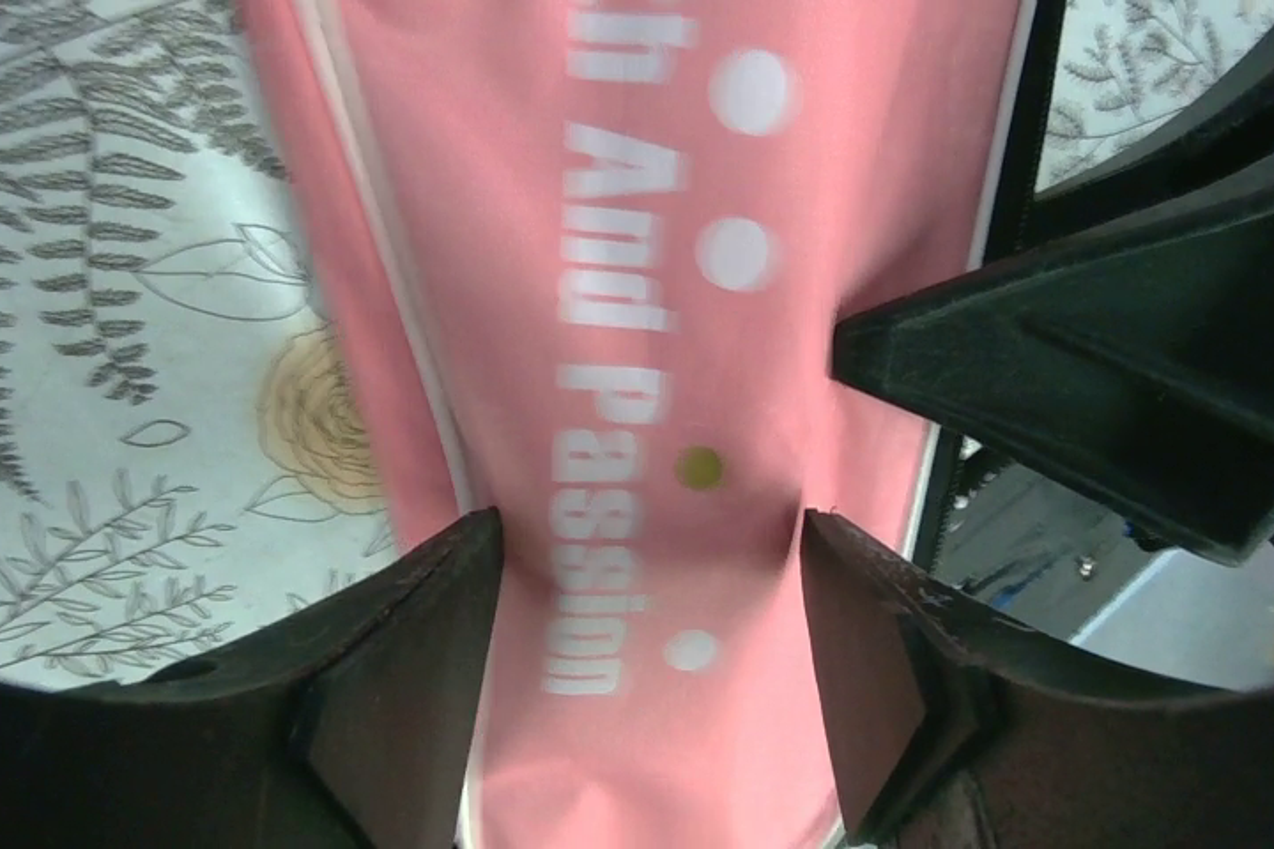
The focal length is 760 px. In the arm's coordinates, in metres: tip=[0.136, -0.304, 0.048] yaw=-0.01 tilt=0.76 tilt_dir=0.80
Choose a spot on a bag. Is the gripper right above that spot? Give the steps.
Bag: at (613, 184)
Going straight down, the gripper lands at: (657, 526)
Error right in the image ≈ -0.006 m
Error up in the image ≈ 0.064 m
Image right, in the arm's axes = (cos(yaw), sin(yaw)) = (cos(-0.01), sin(-0.01)) = (1.000, -0.010)
Image up, in the arm's axes = (-sin(yaw), cos(yaw)) = (0.010, 1.000)
Move = error right × image right + error up × image up = -0.006 × (1.000, -0.010) + 0.064 × (0.010, 1.000) = (-0.005, 0.064) m
Target = tip + move = (0.136, -0.304) + (-0.005, 0.064) = (0.131, -0.240) m
Distance to move = √((-0.005)² + 0.064²) = 0.064 m
Lined up (within 0.02 m)? 0.064 ≥ 0.02, so no
